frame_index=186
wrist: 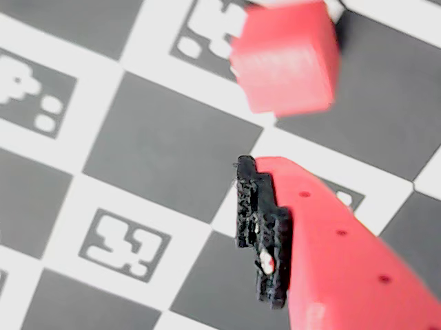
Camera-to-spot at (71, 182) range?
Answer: Around 221 millimeters.
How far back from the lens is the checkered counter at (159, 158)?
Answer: Around 207 millimeters.
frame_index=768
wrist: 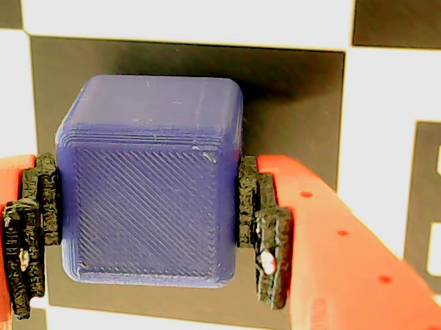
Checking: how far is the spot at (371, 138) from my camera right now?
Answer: Around 49 millimeters.
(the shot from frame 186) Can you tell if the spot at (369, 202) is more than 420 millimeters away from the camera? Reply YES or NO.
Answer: NO.
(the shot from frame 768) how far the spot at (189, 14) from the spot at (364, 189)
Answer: Around 27 millimeters.
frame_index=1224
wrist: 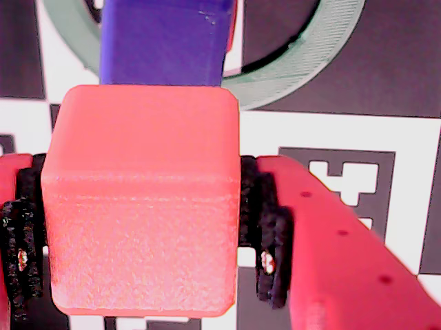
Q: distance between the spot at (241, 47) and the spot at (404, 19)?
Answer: Around 43 millimeters.
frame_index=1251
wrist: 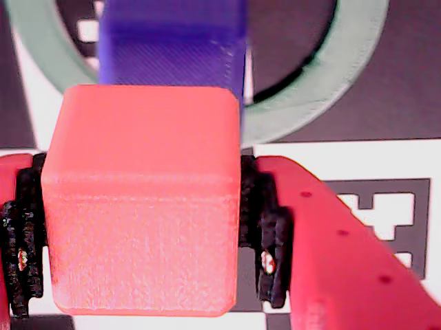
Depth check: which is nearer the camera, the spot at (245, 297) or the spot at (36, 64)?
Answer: The spot at (36, 64).
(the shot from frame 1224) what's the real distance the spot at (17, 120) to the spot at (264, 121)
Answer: Around 74 millimeters.
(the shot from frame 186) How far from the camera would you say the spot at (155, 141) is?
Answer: Around 203 millimeters.
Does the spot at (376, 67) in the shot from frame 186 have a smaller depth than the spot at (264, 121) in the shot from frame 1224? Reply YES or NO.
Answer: NO.
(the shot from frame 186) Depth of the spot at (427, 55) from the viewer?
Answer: Around 169 millimeters.
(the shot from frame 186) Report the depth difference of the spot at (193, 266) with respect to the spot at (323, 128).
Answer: Around 47 millimeters.
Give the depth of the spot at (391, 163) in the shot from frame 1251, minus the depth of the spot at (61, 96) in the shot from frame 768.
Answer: 54 millimeters.
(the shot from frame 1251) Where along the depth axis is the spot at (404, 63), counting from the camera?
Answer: Around 96 millimeters.
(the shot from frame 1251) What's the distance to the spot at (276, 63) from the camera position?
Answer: Around 98 millimeters.
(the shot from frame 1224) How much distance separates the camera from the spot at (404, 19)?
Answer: Around 113 millimeters.
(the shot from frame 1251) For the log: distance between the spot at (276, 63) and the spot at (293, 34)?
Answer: Around 7 millimeters.
